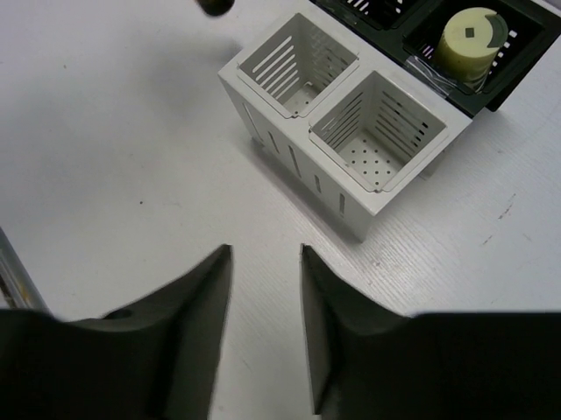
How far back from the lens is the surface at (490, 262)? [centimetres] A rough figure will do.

35 cm

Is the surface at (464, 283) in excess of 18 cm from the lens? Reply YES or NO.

YES

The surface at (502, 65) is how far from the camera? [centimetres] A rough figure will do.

27 cm

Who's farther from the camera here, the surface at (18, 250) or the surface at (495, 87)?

the surface at (18, 250)

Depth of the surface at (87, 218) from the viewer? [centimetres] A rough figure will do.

45 cm

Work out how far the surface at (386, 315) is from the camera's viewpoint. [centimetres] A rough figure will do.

8 cm

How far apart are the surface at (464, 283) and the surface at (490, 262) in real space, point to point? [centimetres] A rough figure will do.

3 cm

